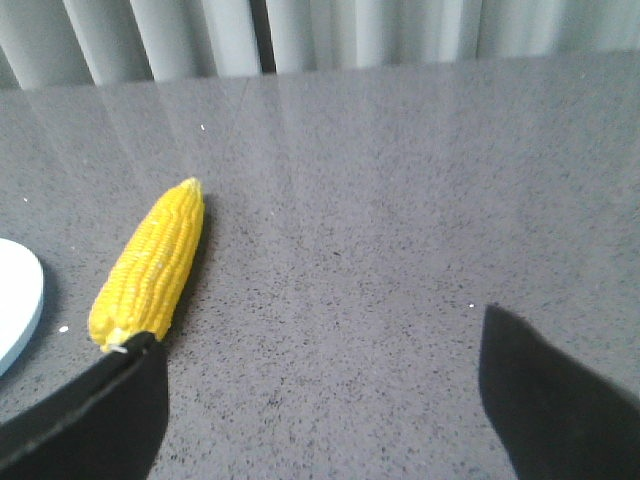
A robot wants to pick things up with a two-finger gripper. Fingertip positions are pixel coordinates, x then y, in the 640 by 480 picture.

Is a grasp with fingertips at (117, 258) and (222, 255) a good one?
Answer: Yes

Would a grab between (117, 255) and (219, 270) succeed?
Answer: Yes

